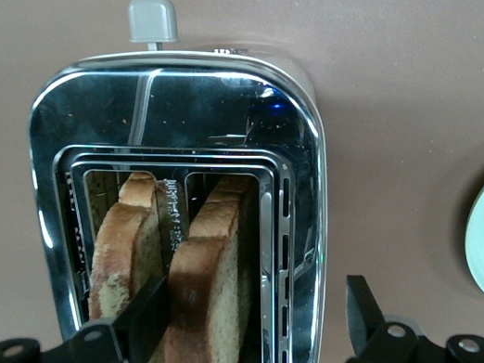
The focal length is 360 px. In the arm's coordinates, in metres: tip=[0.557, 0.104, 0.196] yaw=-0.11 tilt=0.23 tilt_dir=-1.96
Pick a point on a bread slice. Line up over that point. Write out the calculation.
Bread slice: at (210, 282)
Spot straight below the gripper: (262, 258)
Gap right in the image ≈ -0.018 m
Gap up in the image ≈ 0.012 m (measured parallel to the ground, though from here the point appears below the landing spot)
Image right, in the arm's axes = (cos(yaw), sin(yaw)) = (cos(-0.11), sin(-0.11)) = (0.994, -0.110)
Image up, in the arm's axes = (-sin(yaw), cos(yaw)) = (0.110, 0.994)
Move = gap right × image right + gap up × image up = -0.018 × (0.994, -0.110) + 0.012 × (0.110, 0.994) = (-0.017, 0.014) m
Goal = tip + move = (0.557, 0.104) + (-0.017, 0.014) = (0.540, 0.118) m
Length of the move = √((-0.017)² + 0.014²) = 0.022 m
Lined up before moving (within 0.02 m)? 0.022 ≥ 0.02, so no
